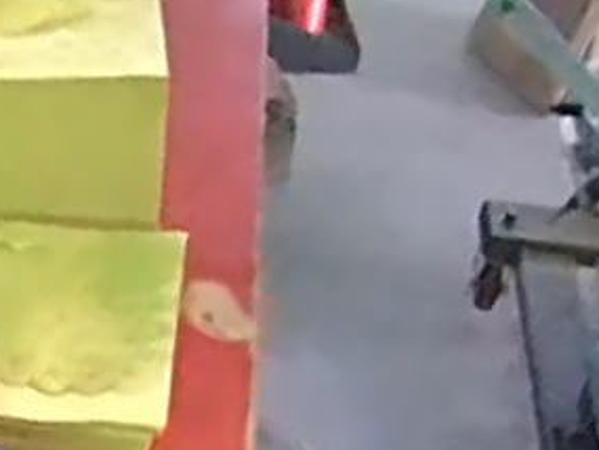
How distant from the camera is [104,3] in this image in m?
0.648

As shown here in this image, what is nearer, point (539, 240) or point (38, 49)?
point (38, 49)

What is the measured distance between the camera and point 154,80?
0.616m

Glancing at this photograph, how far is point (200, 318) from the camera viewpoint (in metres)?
0.644

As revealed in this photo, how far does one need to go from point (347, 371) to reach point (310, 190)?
0.386 metres

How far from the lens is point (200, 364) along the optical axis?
620 millimetres

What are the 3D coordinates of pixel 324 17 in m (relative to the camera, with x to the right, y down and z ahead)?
(0.037, -0.314, 1.936)

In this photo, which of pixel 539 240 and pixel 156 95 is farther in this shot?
pixel 539 240

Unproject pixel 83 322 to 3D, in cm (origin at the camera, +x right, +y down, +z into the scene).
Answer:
(-10.2, 4.6, 58.5)

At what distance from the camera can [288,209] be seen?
2017mm

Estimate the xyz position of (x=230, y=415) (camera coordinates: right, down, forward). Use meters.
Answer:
(-0.033, 0.092, 0.604)

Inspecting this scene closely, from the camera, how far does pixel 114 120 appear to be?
0.627 metres

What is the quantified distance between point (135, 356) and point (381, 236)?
1.528 meters

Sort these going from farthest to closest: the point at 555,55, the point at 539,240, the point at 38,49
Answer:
the point at 539,240, the point at 555,55, the point at 38,49

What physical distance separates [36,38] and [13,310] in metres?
0.138

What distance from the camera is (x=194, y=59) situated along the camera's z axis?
87.2cm

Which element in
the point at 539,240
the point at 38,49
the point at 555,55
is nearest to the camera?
the point at 38,49

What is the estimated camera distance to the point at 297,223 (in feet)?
6.660

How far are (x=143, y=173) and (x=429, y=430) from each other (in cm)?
113.6

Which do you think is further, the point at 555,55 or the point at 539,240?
the point at 539,240

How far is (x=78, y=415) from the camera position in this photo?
1.784 feet

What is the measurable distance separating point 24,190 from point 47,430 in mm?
146

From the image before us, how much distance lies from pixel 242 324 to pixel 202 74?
268 millimetres
